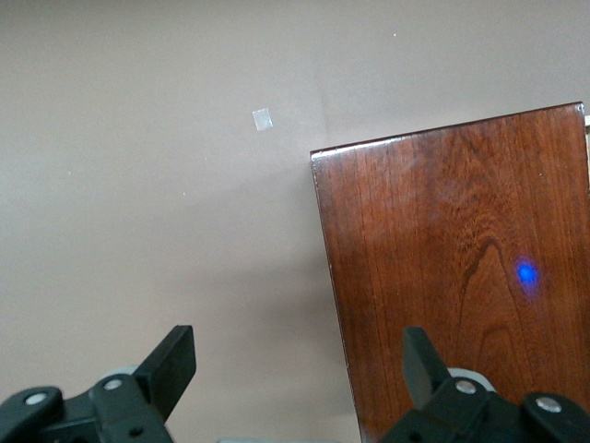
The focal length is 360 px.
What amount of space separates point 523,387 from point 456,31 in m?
0.474

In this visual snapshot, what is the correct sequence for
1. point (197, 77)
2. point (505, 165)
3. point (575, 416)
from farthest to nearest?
point (197, 77)
point (505, 165)
point (575, 416)

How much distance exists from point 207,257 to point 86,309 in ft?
0.741

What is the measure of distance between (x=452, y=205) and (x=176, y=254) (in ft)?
1.367

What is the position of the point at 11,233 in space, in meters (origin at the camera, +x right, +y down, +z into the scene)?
(-0.464, 0.012, 0.573)

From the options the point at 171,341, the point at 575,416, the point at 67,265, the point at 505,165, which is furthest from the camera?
the point at 67,265

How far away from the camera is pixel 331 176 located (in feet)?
1.113

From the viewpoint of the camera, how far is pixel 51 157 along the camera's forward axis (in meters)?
0.555

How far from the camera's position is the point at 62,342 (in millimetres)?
595

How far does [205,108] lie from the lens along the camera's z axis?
0.540m

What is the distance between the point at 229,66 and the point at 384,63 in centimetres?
23.1

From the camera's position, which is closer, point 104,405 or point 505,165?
point 104,405

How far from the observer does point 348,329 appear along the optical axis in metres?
0.358

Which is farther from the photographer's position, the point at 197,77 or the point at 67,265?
the point at 67,265

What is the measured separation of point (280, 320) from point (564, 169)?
16.75 inches

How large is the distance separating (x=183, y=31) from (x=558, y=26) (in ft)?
1.788

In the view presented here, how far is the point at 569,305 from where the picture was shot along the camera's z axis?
0.351 meters

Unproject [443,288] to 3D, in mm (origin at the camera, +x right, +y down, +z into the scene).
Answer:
(144, 62, 350)

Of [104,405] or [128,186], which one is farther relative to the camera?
[128,186]

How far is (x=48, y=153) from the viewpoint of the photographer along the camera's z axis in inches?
21.85

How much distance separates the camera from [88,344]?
1.949 feet

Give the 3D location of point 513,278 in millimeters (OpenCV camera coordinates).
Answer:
(211, 52, 348)

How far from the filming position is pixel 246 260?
568mm
